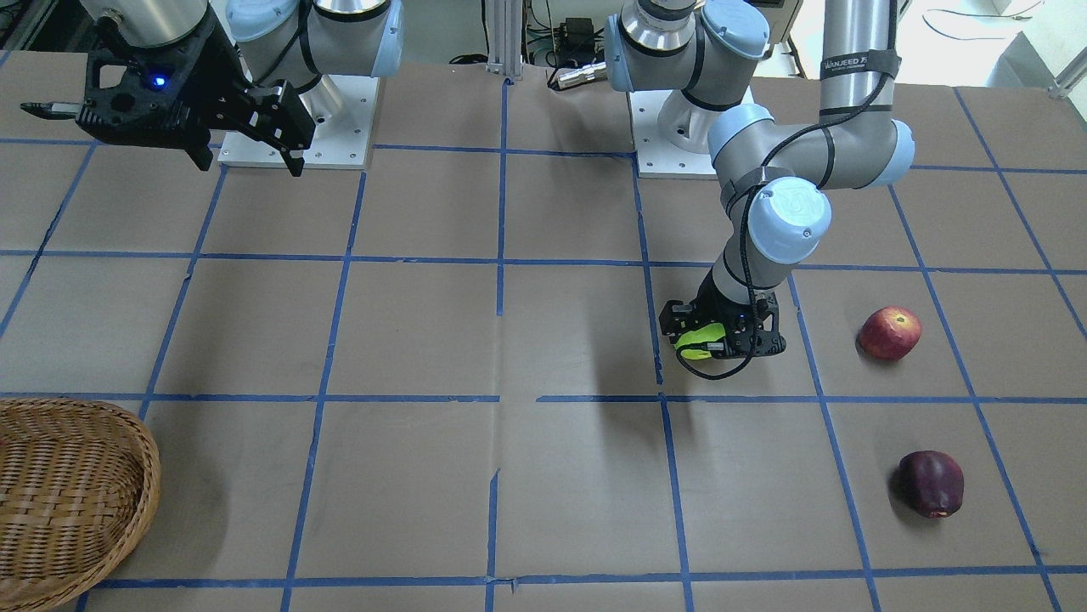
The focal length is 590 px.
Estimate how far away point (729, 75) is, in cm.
96.4
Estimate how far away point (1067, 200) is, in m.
1.097
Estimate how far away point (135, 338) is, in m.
0.871
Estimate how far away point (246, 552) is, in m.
0.737
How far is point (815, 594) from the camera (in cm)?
74.3
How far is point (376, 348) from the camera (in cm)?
88.7
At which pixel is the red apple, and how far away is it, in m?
(887, 333), 0.870 m
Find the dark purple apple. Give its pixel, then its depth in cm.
(932, 482), 75.7 cm
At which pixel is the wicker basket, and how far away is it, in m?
(81, 479), 0.750 m
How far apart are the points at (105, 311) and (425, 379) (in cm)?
50.1
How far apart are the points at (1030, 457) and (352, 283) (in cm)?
103.4
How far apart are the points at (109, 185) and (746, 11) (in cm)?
109.6
